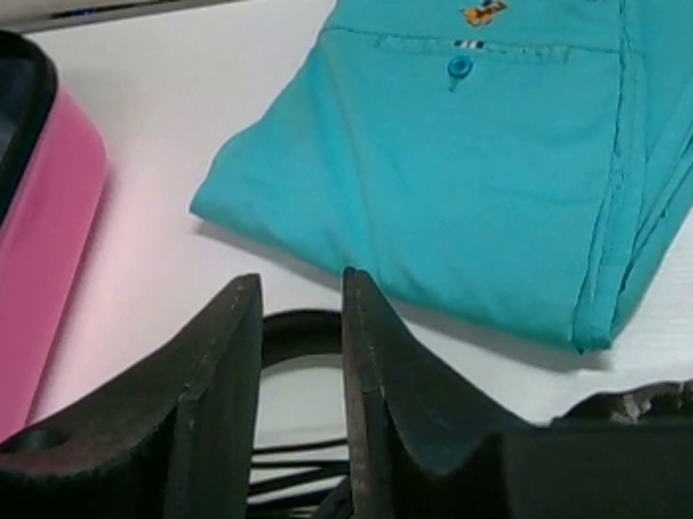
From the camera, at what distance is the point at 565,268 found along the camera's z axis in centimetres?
40.0

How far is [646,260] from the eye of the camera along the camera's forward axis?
1.339 feet

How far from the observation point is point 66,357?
0.504 metres

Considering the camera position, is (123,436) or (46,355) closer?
(123,436)

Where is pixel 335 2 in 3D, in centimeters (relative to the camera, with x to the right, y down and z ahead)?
(-0.8, -18.9, 56.2)

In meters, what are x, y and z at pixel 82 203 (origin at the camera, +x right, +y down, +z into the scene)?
(-0.176, -0.038, 0.516)

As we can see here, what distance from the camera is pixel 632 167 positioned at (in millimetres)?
426

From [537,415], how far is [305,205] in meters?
0.179

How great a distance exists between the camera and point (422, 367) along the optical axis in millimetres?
98

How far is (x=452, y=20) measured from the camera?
0.516 meters

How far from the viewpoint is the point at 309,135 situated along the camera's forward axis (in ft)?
1.660

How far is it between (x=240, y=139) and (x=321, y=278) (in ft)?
0.390

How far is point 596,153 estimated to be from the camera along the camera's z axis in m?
0.434

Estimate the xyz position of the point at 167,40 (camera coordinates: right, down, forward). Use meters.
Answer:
(-0.151, -0.184, 0.642)

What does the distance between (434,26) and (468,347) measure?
22.3 cm

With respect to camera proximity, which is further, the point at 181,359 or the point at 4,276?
the point at 4,276

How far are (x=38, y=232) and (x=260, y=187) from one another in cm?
13.7

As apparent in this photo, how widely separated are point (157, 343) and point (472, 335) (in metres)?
0.194

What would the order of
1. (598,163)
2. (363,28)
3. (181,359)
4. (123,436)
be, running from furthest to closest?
1. (363,28)
2. (598,163)
3. (181,359)
4. (123,436)

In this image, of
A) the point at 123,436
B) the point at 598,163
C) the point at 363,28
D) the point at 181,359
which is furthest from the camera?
the point at 363,28

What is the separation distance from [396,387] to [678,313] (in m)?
0.353

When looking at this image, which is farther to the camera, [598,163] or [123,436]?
[598,163]

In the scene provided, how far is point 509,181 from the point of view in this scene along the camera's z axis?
44.0cm
